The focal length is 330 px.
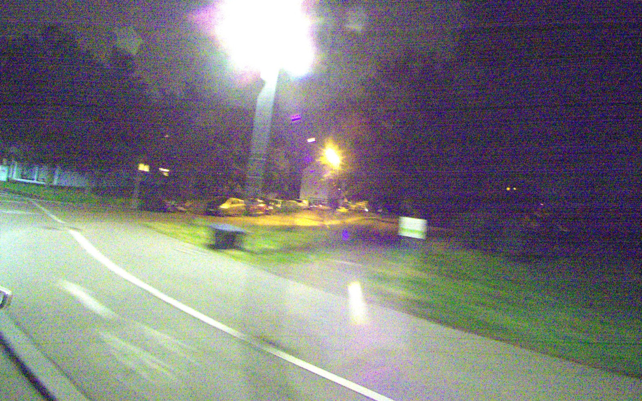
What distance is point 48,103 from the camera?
22798 mm

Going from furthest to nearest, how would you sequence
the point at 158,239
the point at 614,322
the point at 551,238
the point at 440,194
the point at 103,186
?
the point at 103,186
the point at 440,194
the point at 551,238
the point at 158,239
the point at 614,322

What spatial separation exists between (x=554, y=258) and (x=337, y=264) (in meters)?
8.62

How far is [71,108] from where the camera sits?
21.2 m

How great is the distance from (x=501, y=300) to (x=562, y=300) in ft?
6.32

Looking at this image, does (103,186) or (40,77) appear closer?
(40,77)

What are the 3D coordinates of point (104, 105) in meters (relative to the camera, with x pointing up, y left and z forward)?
(6.66, 14.53, 21.94)

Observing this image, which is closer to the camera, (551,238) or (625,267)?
(625,267)

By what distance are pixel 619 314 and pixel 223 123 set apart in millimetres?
29848

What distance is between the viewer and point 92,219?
1289 cm

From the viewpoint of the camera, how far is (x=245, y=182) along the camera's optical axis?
149 feet

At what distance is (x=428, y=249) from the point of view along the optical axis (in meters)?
13.7

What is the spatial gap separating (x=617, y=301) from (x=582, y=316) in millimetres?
2513

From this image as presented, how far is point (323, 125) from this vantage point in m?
3.79

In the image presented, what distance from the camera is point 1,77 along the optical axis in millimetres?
24340

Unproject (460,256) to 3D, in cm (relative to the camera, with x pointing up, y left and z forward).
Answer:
(-169, -513, 1228)

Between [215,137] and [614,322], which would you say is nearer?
[614,322]

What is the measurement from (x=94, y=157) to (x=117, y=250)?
2016 cm

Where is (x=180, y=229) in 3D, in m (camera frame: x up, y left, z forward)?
(-0.73, 5.43, 12.60)

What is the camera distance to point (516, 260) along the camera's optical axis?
11.9m

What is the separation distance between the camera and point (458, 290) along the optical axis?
774 cm

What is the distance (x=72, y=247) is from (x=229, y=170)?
25.5 meters

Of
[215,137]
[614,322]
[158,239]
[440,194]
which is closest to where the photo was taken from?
[614,322]
